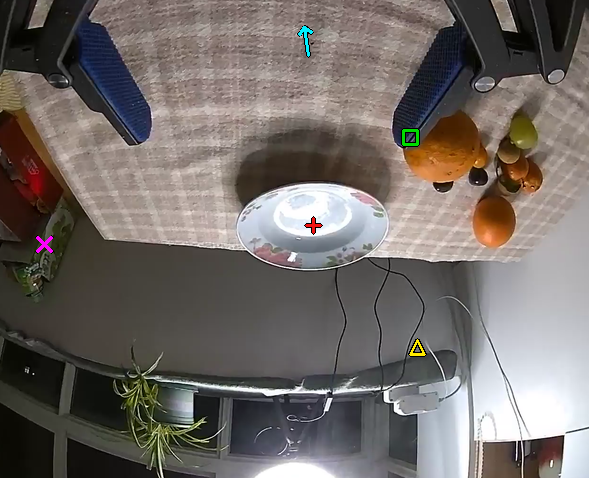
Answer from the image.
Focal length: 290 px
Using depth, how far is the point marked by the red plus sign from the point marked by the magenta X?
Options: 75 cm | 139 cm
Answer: 75 cm
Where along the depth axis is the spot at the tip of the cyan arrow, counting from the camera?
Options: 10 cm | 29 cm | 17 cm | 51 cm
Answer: 17 cm
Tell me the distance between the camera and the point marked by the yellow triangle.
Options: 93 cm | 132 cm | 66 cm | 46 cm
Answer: 66 cm
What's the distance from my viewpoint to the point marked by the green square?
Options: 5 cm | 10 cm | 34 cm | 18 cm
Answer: 10 cm
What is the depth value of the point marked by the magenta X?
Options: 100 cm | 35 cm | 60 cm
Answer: 60 cm
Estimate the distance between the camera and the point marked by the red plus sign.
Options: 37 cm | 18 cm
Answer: 37 cm
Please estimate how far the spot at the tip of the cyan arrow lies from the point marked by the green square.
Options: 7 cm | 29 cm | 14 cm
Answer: 14 cm
